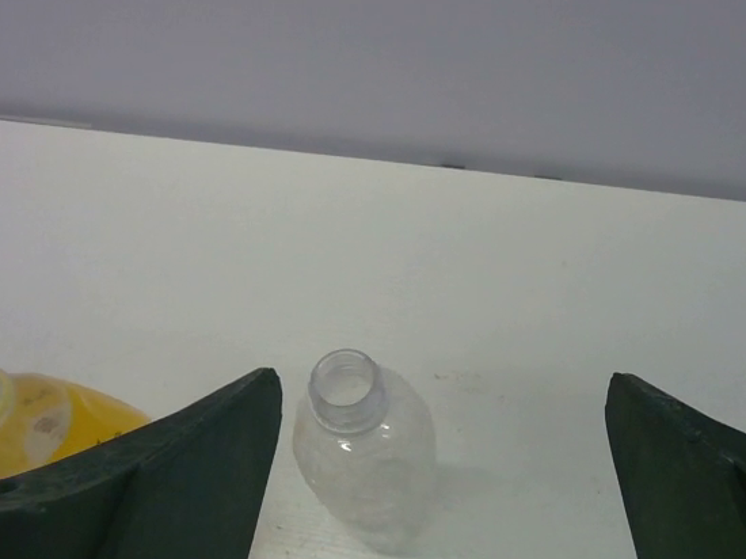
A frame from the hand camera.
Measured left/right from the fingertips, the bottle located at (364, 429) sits 0.033 meters to the left.
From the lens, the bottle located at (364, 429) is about 0.235 meters away.
